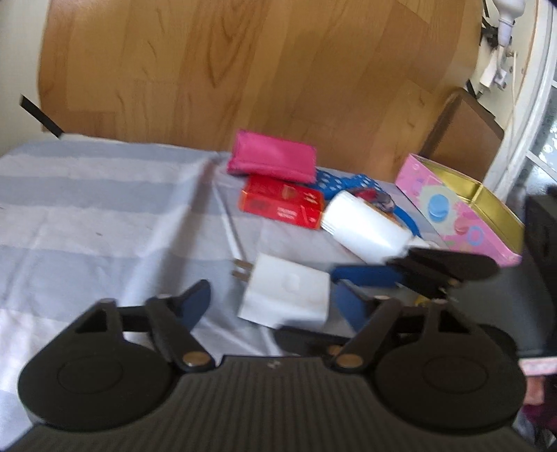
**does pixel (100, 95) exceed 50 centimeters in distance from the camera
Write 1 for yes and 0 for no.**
0

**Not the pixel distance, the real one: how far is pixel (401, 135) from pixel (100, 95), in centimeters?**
55.5 centimeters

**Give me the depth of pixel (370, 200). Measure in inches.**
11.6 inches

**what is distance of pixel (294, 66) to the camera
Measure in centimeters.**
33.0 centimeters

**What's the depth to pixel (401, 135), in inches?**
18.4 inches

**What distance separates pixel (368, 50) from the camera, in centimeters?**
32.6 centimeters

